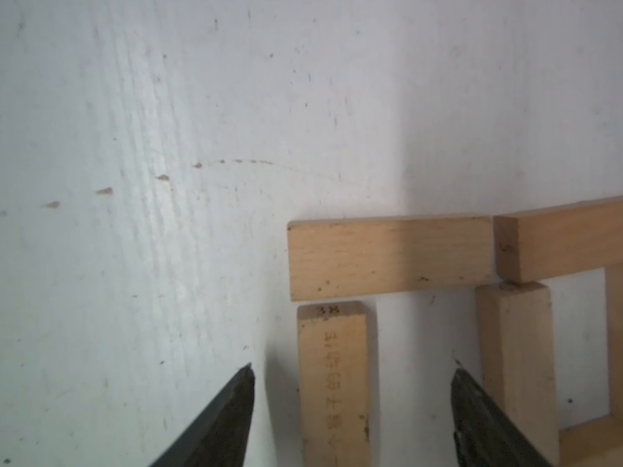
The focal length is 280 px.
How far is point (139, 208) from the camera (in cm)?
9.8
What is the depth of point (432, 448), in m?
0.125
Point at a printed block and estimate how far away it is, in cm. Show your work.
Pixel: (332, 389)
Opposite edges: (299, 393), (369, 390)
Apparent size = sqrt((369 - 299)^2 + (393 - 390)^2) = 70 px
True size: about 2.5 cm
Distance = focal length * true size / apparent size = 280 * 2.5 / 70 = 10.0 cm
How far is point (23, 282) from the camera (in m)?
0.094
